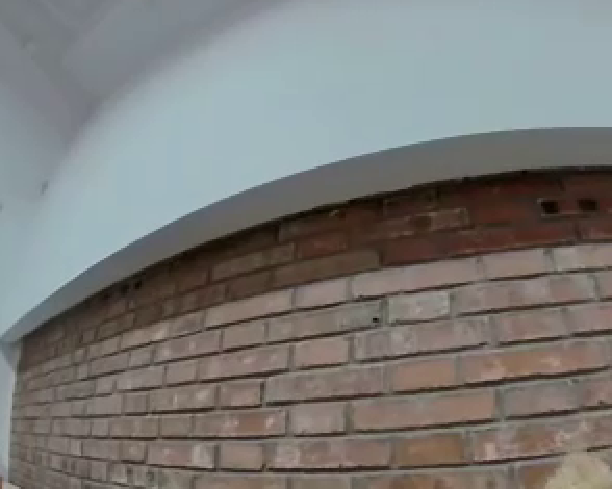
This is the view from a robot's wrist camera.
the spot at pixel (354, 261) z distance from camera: 62cm
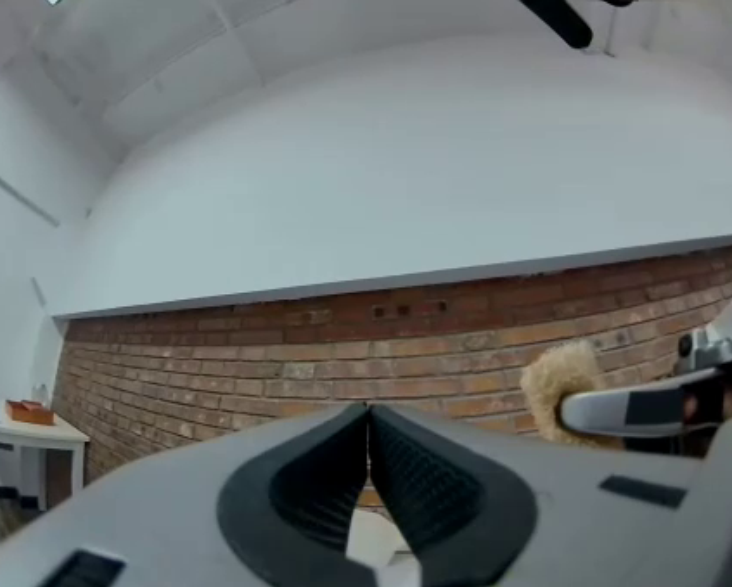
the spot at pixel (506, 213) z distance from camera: 68cm
